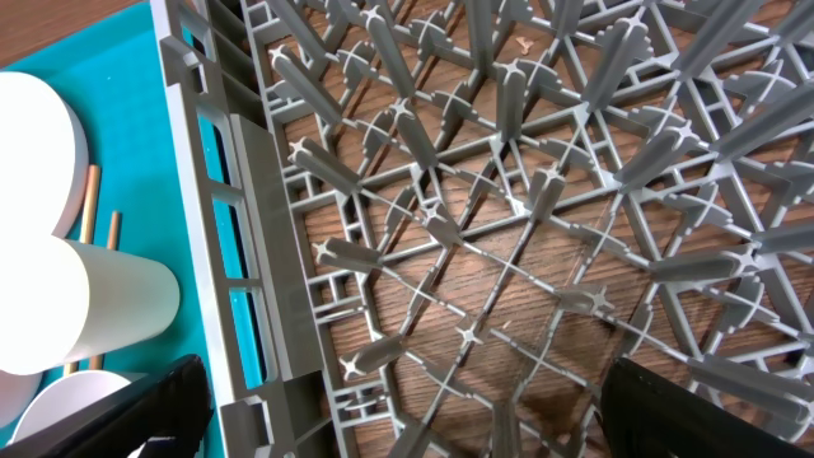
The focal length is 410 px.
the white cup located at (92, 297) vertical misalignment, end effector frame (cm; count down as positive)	5.6
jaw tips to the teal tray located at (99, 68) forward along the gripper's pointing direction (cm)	31.5
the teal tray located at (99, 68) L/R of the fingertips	left
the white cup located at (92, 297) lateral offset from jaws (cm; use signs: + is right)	-17.1
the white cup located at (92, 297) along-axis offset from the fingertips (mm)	114
